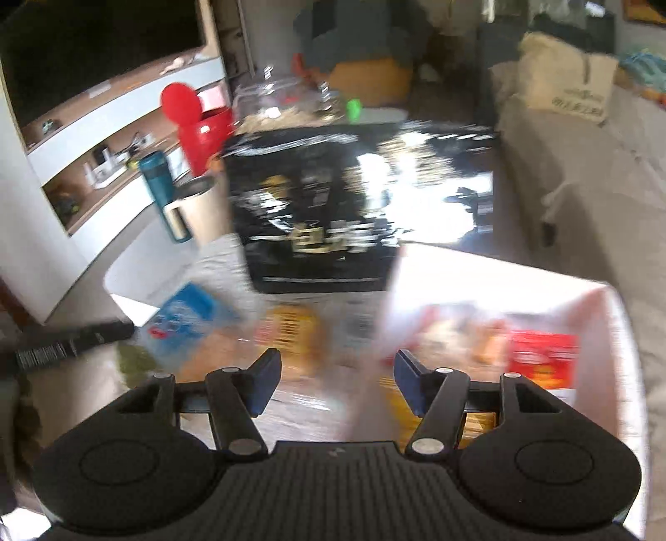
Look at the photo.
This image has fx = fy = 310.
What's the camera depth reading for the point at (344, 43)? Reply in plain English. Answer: Around 128.6 centimeters.
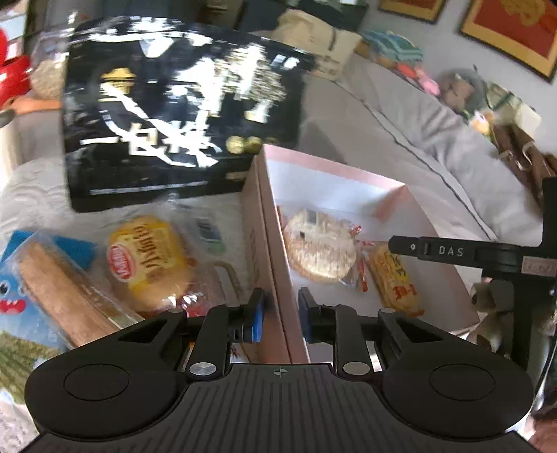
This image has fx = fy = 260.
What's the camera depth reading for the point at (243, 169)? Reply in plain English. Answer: Around 25.5 centimeters.
